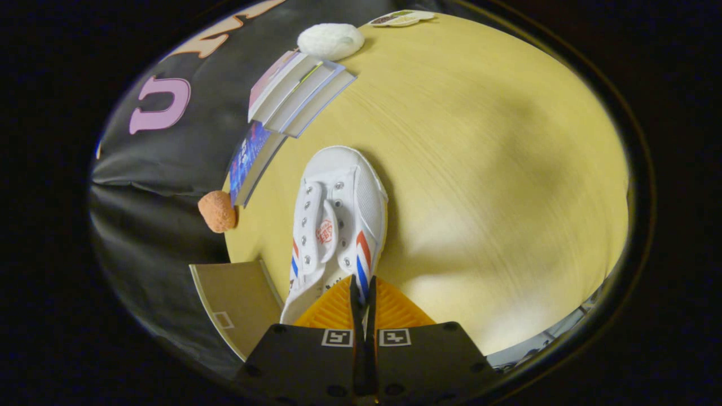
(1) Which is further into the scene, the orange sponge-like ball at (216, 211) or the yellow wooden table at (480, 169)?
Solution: The orange sponge-like ball
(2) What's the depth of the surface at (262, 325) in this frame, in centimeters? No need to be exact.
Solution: Approx. 23 cm
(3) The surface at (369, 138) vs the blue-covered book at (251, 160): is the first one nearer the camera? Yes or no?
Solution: Yes
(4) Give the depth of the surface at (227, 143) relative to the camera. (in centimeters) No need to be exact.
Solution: Approx. 56 cm
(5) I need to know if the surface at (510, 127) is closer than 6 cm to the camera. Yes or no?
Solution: No
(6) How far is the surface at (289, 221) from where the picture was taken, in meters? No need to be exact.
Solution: Approx. 0.29 m
